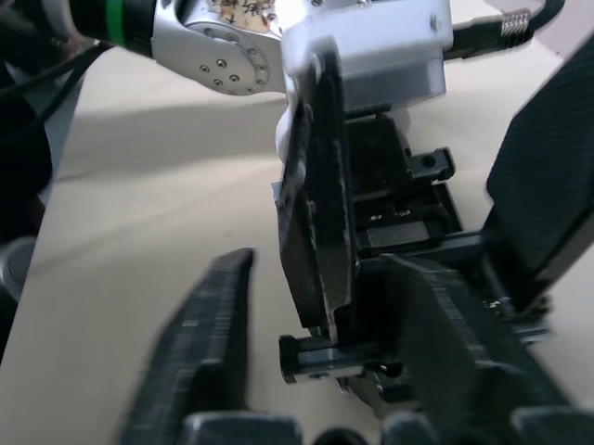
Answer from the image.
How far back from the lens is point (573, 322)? 15.4 centimeters
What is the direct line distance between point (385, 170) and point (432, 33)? 4.7 centimeters
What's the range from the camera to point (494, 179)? 9.1 centimeters
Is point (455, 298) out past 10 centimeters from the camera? no
